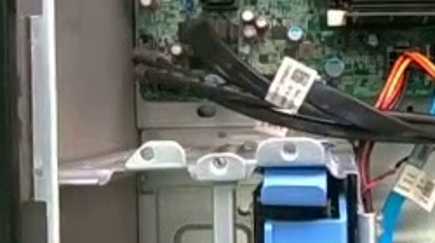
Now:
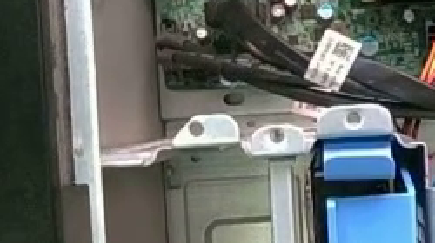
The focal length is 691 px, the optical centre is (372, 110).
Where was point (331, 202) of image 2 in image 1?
[268, 225]
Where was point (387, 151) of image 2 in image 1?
[320, 180]
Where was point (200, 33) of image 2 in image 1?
[175, 50]
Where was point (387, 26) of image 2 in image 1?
[353, 49]
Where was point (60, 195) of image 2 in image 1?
[19, 210]
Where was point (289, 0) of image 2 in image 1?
[261, 22]
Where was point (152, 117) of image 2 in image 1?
[127, 126]
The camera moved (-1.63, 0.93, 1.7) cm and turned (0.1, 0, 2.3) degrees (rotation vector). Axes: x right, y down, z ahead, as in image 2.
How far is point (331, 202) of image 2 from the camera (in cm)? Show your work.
Match in image 1: (268, 225)
Lens distortion: small
With the camera's turn undone = (268, 225) rotated by (-0.1, 0, -2.3) degrees = (273, 230)
Disparity in x = 273 − 331 = -58 px
Pixels from centre = 273 − 372 = -99 px
Depth = (focal length × move right − pixels from centre × move ahead) / disparity = (691 × (-1.63) − (-99) × 1.7) / (-58) = (-1126.33 − (-168.3)) / (-58) = -958.03 / (-58) = 16.5 cm
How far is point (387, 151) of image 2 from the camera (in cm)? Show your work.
Match in image 1: (320, 180)
Lens distortion: small
With the camera's turn undone = (320, 180) rotated by (-0.1, 0, -2.3) degrees = (323, 183)
Disparity in x = 323 − 387 = -64 px
Pixels from centre = 323 − 372 = -49 px
Depth = (focal length × move right − pixels from centre × move ahead) / disparity = (691 × (-1.63) − (-49) × 1.7) / (-64) = (-1126.33 − (-83.3)) / (-64) = -1043.03 / (-64) = 16.3 cm
